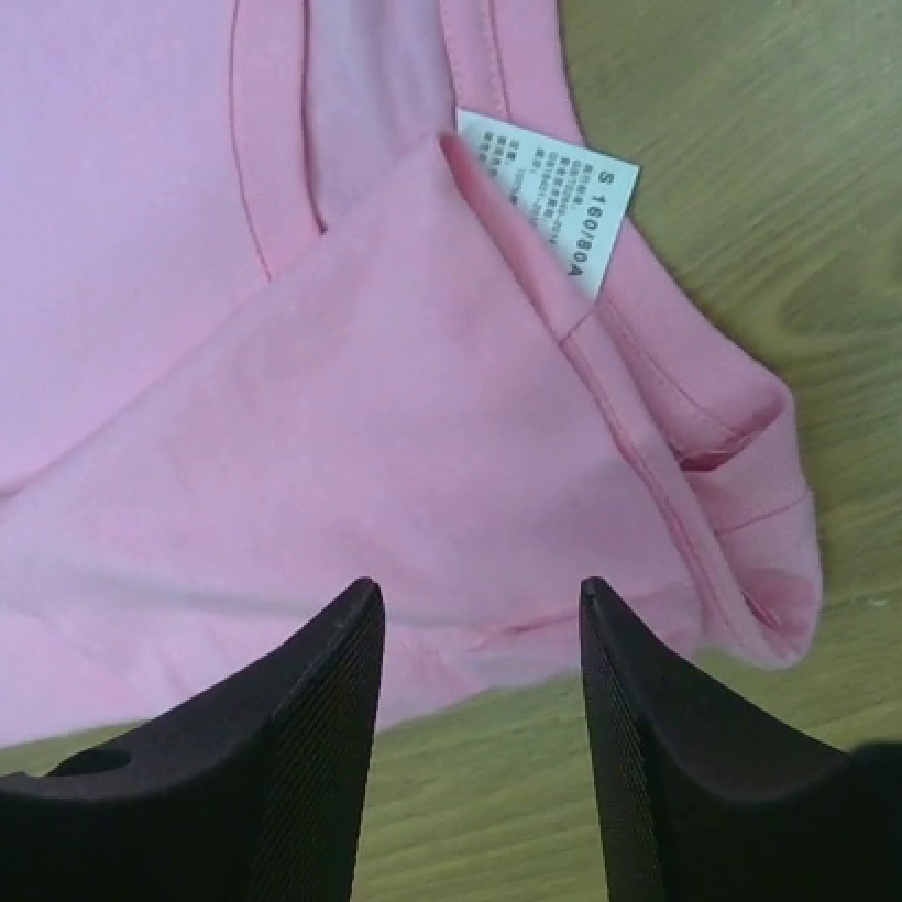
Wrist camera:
In the gripper's forward direction, the gap from the tips to the white label measures 85 millimeters.
For the fingers to line up with the white label, the hand should shift 20 millimeters right.
The pink t-shirt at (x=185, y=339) is located 129 millimeters from the end effector's fingertips.
